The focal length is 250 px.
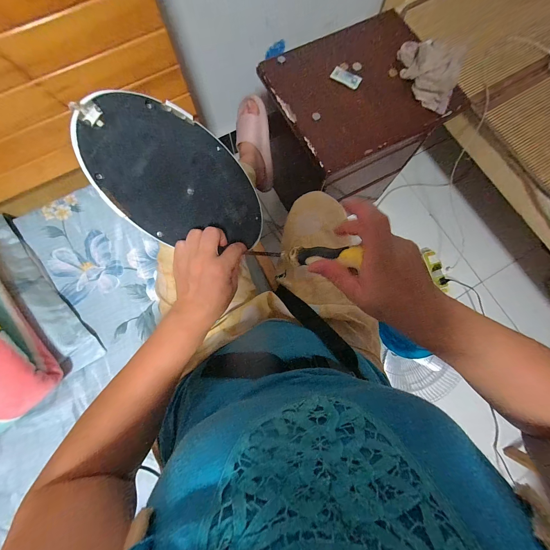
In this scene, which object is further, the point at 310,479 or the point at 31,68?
the point at 31,68

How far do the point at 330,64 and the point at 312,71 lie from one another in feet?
0.143

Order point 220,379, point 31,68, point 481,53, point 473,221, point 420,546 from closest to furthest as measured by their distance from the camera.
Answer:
1. point 420,546
2. point 220,379
3. point 31,68
4. point 481,53
5. point 473,221

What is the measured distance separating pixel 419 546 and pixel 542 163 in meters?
1.119

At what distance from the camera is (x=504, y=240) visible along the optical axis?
86.9 cm

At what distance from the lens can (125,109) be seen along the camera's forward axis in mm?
253

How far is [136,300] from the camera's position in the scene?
0.578 metres

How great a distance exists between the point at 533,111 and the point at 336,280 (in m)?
1.030

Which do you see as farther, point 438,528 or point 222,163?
point 222,163

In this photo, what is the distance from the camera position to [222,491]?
164mm

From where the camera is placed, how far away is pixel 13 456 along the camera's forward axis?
0.522 meters

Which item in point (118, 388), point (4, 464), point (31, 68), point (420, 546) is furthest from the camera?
point (4, 464)

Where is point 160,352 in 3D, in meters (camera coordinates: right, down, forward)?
(-0.130, 0.088, 0.287)

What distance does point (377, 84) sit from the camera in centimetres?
58.7

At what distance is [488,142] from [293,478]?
91.5 cm

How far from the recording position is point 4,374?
428 millimetres

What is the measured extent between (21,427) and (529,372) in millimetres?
837

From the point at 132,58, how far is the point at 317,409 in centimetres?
63.0

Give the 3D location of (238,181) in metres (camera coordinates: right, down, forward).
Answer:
(-0.049, -0.127, 0.342)

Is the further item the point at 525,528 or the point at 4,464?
the point at 4,464

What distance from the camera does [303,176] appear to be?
0.929 metres

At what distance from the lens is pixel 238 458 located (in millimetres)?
177

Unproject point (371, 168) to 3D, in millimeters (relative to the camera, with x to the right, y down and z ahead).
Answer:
(327, -361, 853)
